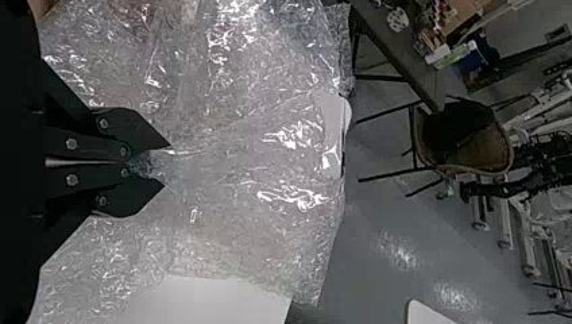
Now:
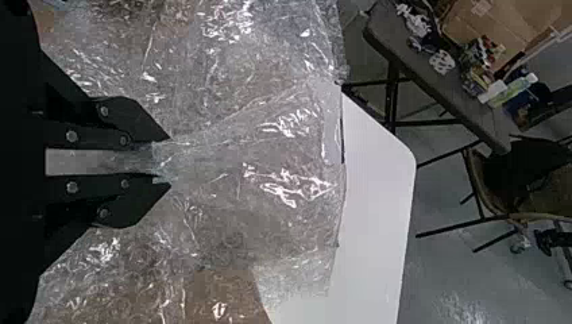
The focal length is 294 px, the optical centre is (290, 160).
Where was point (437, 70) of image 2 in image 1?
[392, 28]
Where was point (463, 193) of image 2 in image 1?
[406, 145]
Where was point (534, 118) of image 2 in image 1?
[481, 81]
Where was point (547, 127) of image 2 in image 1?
[489, 91]
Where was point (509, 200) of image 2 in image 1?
[439, 154]
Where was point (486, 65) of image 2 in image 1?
[436, 28]
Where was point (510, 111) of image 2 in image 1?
[462, 73]
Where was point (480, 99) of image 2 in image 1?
[427, 60]
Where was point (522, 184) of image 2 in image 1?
[452, 140]
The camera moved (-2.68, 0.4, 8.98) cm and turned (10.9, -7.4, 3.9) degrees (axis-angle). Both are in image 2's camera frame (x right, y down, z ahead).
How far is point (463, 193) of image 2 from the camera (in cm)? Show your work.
Same point in image 1: (406, 145)
Lens distortion: small
With the camera's turn undone = (406, 145) rotated by (-10.9, 7.4, -3.9) degrees = (454, 192)
Shift in x = 454 − 463 = -9 px, too small to triangulate
Estimated depth ≈ 228.1 cm
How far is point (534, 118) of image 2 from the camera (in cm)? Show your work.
Same point in image 1: (481, 81)
Lens distortion: small
With the camera's turn undone = (481, 81) rotated by (-10.9, 7.4, -3.9) degrees = (527, 119)
Shift in x = 527 − 534 = -7 px, too small to triangulate
Estimated depth ≈ 362.0 cm
